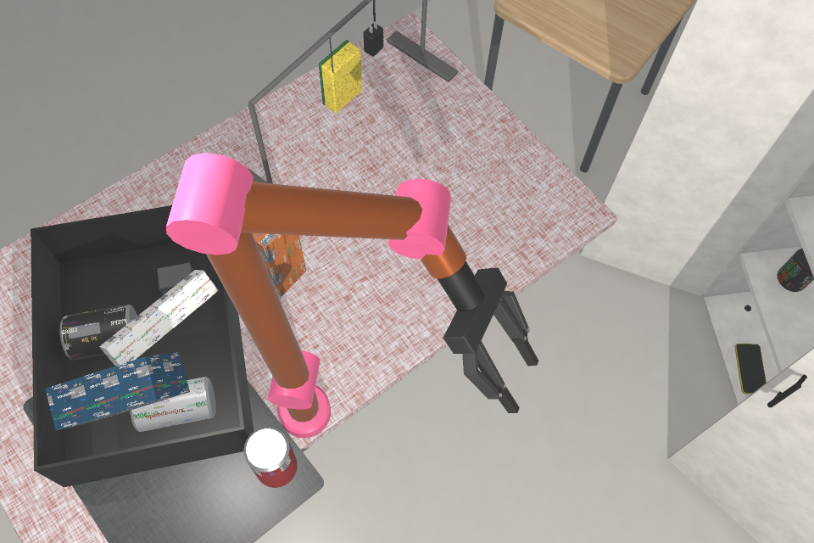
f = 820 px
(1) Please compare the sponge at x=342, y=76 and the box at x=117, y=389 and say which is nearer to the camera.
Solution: the box
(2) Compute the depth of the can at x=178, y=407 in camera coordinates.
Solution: 1.28 metres
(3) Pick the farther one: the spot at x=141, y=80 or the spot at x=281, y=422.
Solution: the spot at x=141, y=80
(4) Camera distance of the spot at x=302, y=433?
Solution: 1.30 metres
